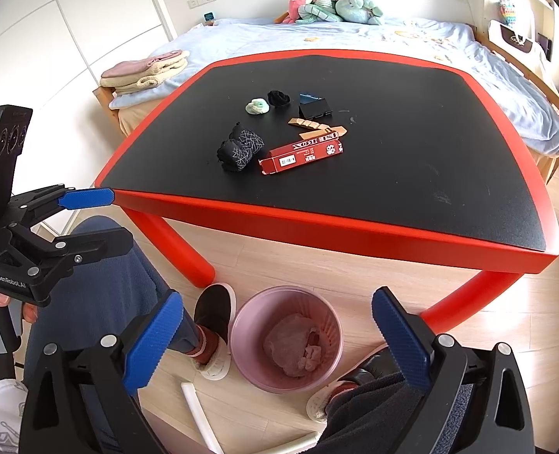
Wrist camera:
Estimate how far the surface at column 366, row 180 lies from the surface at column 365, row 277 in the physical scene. about 0.481m
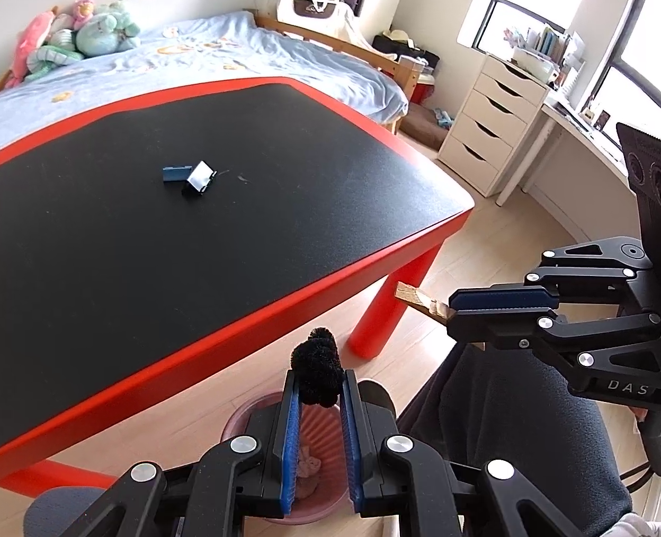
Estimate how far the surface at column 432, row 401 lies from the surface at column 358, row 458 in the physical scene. about 0.310m
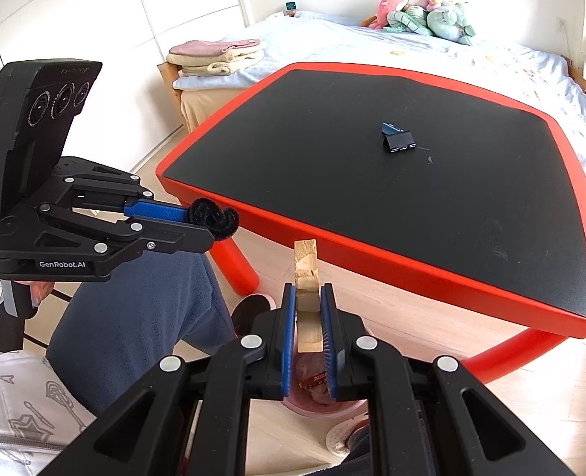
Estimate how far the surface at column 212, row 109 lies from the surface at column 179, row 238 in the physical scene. about 1.012m
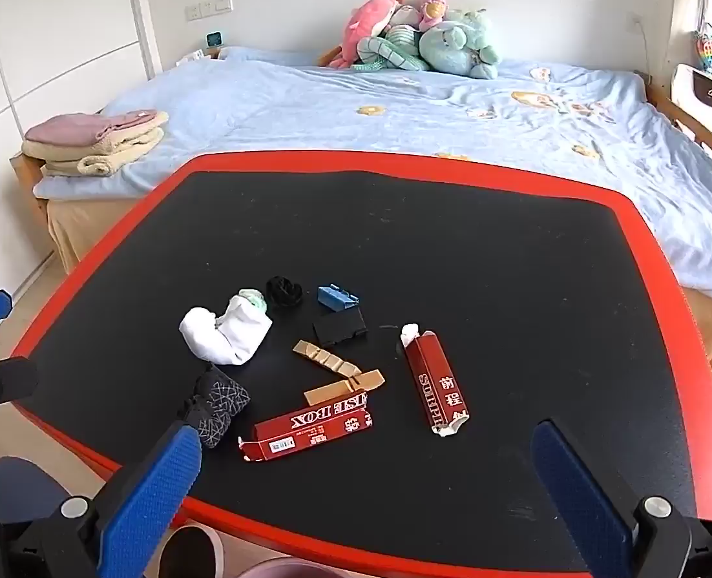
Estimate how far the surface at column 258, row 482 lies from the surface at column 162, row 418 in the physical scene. about 0.100m
